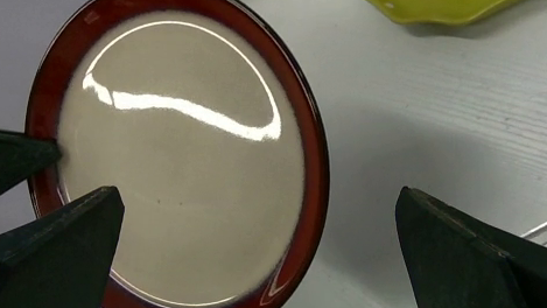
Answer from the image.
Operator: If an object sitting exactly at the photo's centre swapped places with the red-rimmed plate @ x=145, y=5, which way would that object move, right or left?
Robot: left
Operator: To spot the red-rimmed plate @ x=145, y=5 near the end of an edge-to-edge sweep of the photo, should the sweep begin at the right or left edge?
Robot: right
